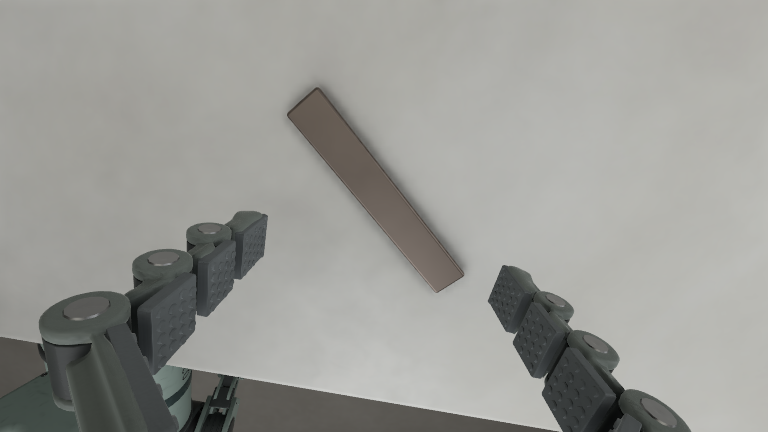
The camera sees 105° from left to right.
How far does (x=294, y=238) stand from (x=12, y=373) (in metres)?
2.06

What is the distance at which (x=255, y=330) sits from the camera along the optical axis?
32.8cm

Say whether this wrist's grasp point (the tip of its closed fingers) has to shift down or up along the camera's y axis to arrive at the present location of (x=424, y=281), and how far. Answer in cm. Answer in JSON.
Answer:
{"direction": "down", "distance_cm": 4.6}

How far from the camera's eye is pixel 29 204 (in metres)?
0.28

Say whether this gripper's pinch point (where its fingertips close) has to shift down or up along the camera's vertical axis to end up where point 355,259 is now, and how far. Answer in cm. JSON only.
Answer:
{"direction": "down", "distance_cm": 2.2}

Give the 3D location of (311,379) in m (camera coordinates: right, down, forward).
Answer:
(-0.086, 0.194, 0.352)

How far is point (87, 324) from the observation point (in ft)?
0.21

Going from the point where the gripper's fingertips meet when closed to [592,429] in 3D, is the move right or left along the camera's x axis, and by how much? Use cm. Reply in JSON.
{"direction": "right", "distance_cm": 6.0}

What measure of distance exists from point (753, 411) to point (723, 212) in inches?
11.54

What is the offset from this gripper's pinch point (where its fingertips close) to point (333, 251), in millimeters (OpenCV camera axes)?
(-50, 13, 147)

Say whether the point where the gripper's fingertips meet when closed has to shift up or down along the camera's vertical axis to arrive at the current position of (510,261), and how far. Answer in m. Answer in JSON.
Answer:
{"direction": "down", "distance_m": 0.024}

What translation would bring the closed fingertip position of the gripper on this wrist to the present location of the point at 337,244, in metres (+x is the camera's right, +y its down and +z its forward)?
(-0.046, 0.006, 0.144)

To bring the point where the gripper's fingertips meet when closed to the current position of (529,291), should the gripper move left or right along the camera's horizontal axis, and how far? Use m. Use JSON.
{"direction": "right", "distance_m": 0.063}

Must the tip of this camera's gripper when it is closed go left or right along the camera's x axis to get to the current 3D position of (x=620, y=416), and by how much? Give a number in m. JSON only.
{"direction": "right", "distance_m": 0.064}

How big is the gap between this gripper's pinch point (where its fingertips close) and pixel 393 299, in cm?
17.9

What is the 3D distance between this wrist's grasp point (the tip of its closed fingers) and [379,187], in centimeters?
12.5

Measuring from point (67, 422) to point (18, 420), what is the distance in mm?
66

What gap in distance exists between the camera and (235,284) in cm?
30.8

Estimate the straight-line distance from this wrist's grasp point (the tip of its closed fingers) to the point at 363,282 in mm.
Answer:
167

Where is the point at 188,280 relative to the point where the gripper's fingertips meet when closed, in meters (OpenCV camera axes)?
(-0.056, -0.003, -0.062)
